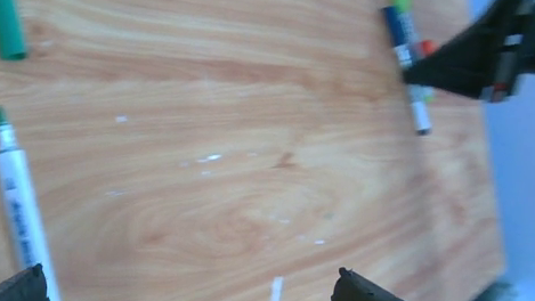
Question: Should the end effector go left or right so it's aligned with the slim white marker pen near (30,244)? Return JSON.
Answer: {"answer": "left"}

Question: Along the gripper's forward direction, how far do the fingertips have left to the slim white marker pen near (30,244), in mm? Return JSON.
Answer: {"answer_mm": 43}

